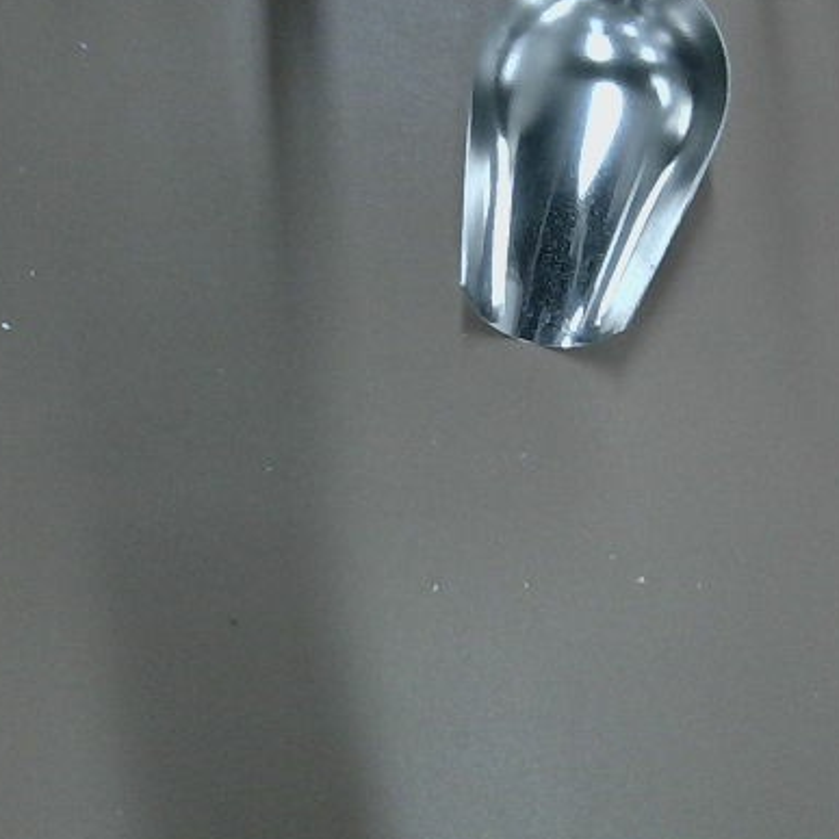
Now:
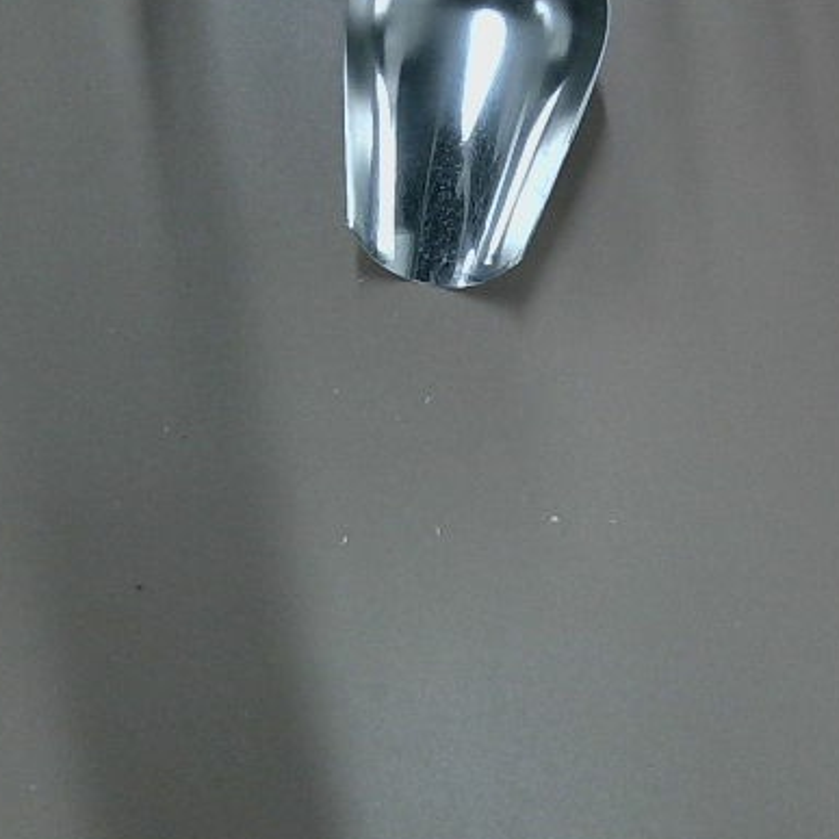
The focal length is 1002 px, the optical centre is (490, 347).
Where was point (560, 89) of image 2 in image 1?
[675, 162]
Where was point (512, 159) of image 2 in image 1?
[624, 226]
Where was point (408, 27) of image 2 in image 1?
[531, 94]
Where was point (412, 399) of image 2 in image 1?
[509, 455]
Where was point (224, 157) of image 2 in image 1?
[340, 208]
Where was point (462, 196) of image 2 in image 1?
[570, 258]
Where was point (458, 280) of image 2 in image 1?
[563, 340]
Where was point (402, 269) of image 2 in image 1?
[508, 327]
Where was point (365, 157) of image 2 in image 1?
[481, 216]
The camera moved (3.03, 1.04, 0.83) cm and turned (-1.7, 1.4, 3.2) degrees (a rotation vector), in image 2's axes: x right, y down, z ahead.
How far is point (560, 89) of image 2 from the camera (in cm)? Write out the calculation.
Same point in image 1: (675, 162)
Lens distortion: small
Without the rotation = (675, 162) rotated by (1.7, -1.4, -3.2) degrees = (639, 123)
Shift in x = 639 - 560 = 79 px
Pixels from centre = 639 - 490 = 149 px
Depth = (focal length * move right - pixels from centre * move ahead) / shift = (1002 * 3.03 - 149 * 0.83) / 79 = (3036.06 - 123.67) / 79 = 2912.39 / 79 = 36.9 cm
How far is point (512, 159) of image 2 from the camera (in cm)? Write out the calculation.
Same point in image 1: (624, 226)
Lens distortion: small
Without the rotation = (624, 226) rotated by (1.7, -1.4, -3.2) degrees = (592, 189)
Shift in x = 592 - 512 = 80 px
Pixels from centre = 592 - 490 = 102 px
Depth = (focal length * move right - pixels from centre * move ahead) / shift = (1002 * 3.03 - 102 * 0.83) / 80 = (3036.06 - 84.66) / 80 = 2951.4 / 80 = 36.9 cm
